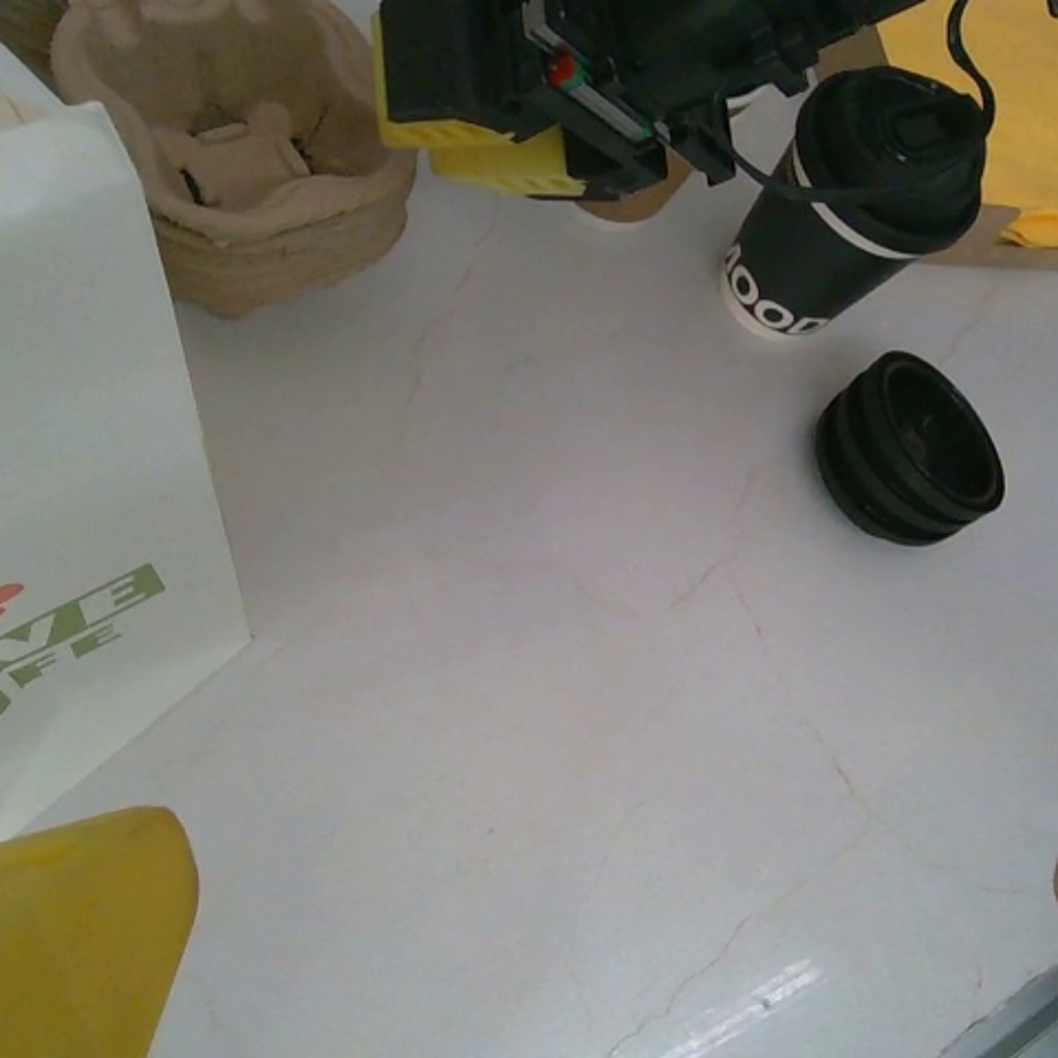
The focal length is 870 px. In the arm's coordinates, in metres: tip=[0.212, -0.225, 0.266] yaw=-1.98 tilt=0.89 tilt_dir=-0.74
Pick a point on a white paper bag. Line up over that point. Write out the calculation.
White paper bag: pixel (71, 600)
Spot straight below the gripper: (370, 865)
Error right in the picture ≈ -0.081 m
Error up in the picture ≈ 0.051 m
Picture right, in the arm's axes = (cos(yaw), sin(yaw)) = (cos(-1.98), sin(-1.98)) = (-0.398, -0.917)
Picture up, in the arm's axes = (-sin(yaw), cos(yaw)) = (0.917, -0.398)
Move = error right × picture right + error up × picture up = -0.081 × (-0.398, -0.917) + 0.051 × (0.917, -0.398) = (0.079, 0.054) m
Goal = tip + move = (0.212, -0.225) + (0.079, 0.054) = (0.291, -0.171) m
Distance to move = √(0.079² + 0.054²) = 0.096 m
Lined up before moving (within 0.02 m)? 0.096 ≥ 0.02, so no
